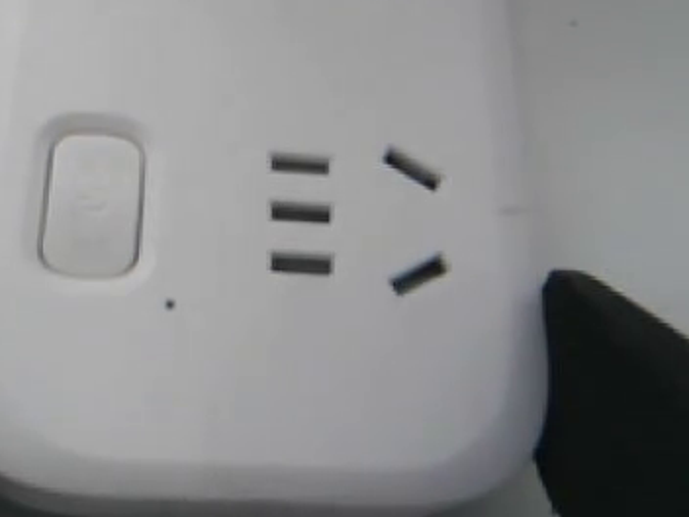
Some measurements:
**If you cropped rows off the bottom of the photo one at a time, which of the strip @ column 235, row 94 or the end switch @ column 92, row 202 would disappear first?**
The end switch.

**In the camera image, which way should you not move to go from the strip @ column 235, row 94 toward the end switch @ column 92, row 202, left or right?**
Right.

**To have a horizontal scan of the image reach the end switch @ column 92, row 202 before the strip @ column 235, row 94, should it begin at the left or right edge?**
Left.

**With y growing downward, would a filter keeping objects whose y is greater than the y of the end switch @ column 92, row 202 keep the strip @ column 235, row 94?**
No.

